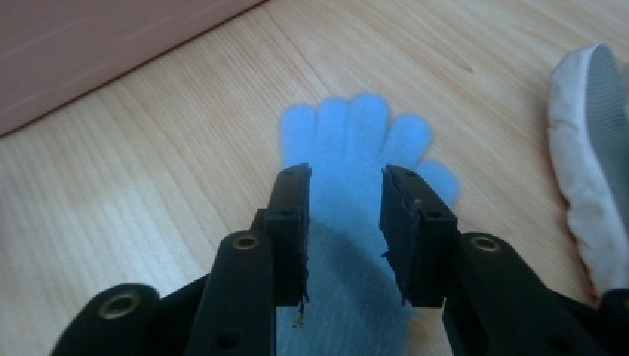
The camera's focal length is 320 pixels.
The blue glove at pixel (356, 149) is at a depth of 0.156m.
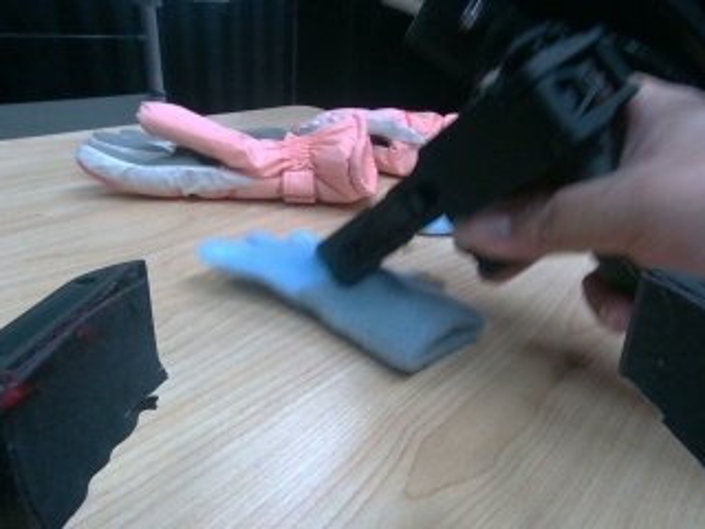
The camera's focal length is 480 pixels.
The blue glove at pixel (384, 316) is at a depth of 0.204m.
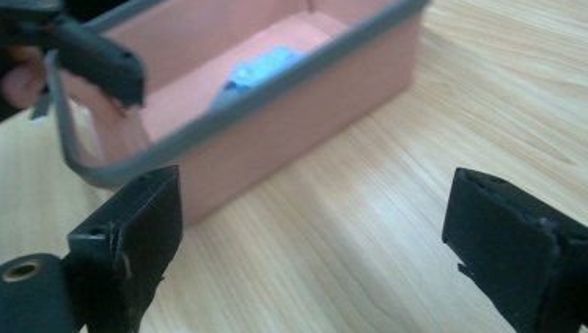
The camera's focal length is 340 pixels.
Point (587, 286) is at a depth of 0.064m.
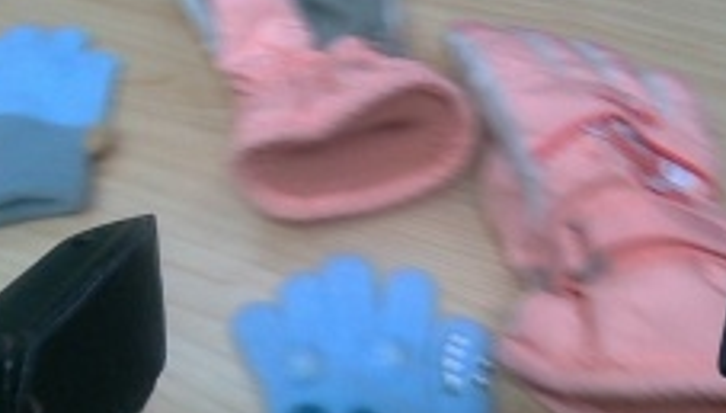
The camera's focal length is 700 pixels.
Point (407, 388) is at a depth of 0.227m.
